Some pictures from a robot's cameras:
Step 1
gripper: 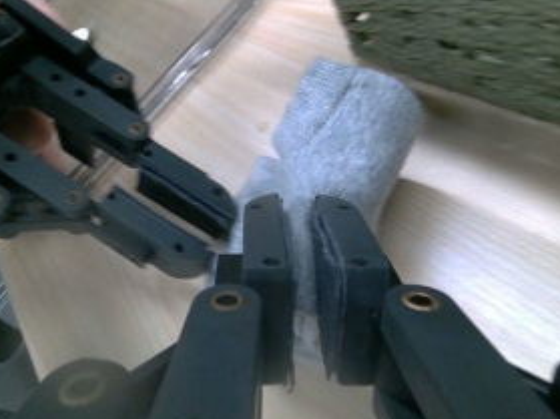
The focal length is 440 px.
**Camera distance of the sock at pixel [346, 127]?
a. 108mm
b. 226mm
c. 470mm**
a. 108mm

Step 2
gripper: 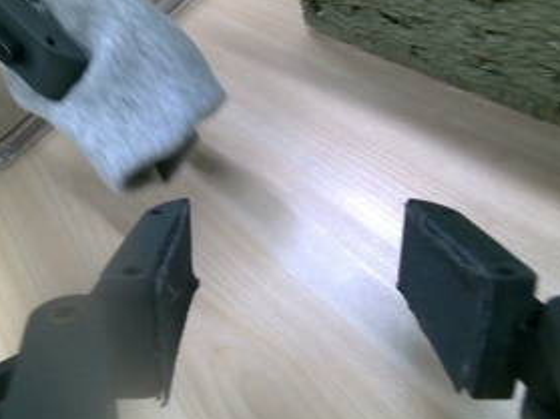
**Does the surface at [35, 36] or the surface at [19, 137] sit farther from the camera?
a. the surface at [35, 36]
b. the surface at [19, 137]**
b. the surface at [19, 137]

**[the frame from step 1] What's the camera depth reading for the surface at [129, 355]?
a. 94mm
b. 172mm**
b. 172mm

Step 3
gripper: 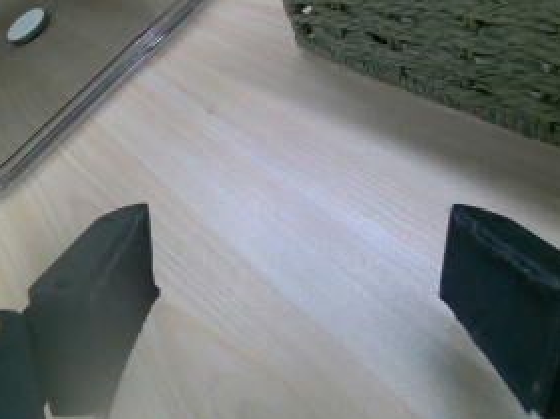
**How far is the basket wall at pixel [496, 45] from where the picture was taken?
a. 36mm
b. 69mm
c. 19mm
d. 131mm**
d. 131mm

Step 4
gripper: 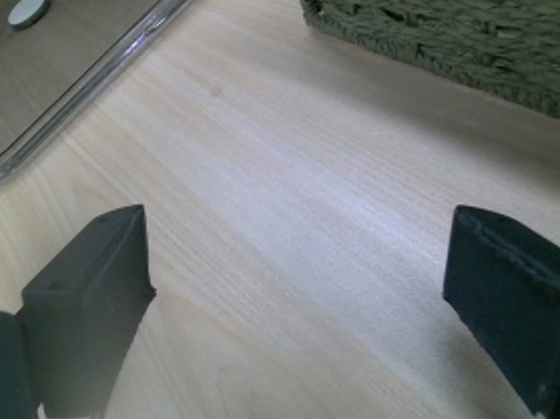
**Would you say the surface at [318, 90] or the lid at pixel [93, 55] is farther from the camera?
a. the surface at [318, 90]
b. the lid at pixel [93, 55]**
b. the lid at pixel [93, 55]

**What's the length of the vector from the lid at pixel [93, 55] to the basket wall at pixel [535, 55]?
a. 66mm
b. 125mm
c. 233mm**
c. 233mm

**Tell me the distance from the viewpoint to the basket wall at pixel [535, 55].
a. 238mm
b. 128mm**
b. 128mm

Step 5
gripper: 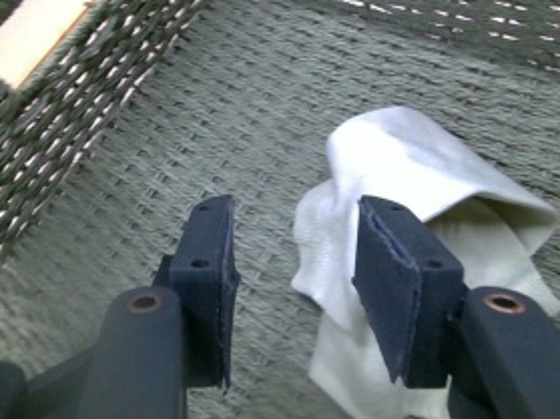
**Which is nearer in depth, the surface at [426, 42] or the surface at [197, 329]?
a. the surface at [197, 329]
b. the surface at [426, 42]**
a. the surface at [197, 329]

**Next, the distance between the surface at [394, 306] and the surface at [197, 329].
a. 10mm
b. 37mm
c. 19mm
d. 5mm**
b. 37mm

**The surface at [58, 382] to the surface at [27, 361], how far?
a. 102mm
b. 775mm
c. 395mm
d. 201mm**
a. 102mm

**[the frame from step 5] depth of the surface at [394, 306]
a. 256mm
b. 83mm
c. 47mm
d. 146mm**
b. 83mm

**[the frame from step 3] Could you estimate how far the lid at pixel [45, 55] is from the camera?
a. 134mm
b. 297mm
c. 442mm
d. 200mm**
b. 297mm

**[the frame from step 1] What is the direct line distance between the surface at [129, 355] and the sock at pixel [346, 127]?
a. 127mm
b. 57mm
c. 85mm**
a. 127mm

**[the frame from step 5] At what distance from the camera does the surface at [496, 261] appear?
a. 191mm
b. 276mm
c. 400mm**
a. 191mm

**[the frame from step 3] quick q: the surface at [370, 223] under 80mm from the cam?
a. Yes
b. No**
b. No

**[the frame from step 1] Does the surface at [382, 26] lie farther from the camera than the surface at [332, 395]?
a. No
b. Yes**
b. Yes

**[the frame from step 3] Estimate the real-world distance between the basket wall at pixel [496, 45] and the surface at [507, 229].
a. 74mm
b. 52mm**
a. 74mm

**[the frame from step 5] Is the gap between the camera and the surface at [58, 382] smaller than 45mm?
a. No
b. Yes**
a. No

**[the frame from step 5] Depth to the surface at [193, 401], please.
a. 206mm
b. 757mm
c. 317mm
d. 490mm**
a. 206mm

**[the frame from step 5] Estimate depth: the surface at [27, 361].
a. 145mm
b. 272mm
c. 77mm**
a. 145mm

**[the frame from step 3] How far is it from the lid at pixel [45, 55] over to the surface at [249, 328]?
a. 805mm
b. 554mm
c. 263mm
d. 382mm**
c. 263mm

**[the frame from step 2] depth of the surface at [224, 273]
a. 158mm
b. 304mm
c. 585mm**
a. 158mm

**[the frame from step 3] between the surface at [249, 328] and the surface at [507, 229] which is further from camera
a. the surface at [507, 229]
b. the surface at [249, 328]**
b. the surface at [249, 328]

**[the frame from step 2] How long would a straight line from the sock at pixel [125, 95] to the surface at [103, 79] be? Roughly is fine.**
8mm

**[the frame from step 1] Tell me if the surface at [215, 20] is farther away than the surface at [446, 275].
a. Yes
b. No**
a. Yes

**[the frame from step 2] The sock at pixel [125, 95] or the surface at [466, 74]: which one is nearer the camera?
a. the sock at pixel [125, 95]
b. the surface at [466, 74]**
a. the sock at pixel [125, 95]

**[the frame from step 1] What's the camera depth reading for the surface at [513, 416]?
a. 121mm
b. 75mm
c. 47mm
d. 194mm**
c. 47mm

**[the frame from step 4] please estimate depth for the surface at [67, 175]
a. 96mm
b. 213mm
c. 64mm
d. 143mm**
b. 213mm

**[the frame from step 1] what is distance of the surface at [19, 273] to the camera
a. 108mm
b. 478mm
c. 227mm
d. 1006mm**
c. 227mm

